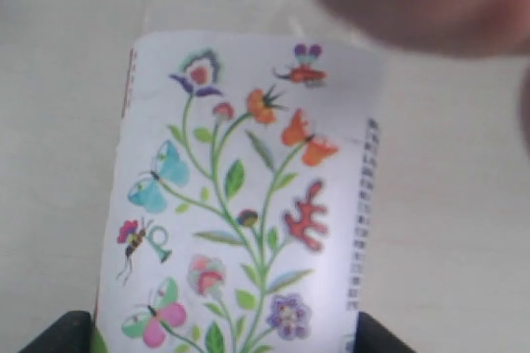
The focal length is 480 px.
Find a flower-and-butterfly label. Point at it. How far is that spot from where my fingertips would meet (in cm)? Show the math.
Where the fingertips would meet: pixel (211, 342), depth: about 12.0 cm
Flower-and-butterfly label: pixel (240, 243), depth: about 9.0 cm
Ahead = object depth - fingertip depth = 9.0 - 12.0 = -3.0 cm
Right of the fingertips: about 0.5 cm
Down from the fingertips: about -2.6 cm
Total distance = sqrt(ahead^2 + right^2 + down^2) = sqrt((-3.0)^2 + 0.5^2 + (-2.6)^2) = 4.0 cm
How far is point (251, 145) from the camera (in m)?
0.091
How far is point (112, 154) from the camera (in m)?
0.166
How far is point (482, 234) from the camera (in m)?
0.149
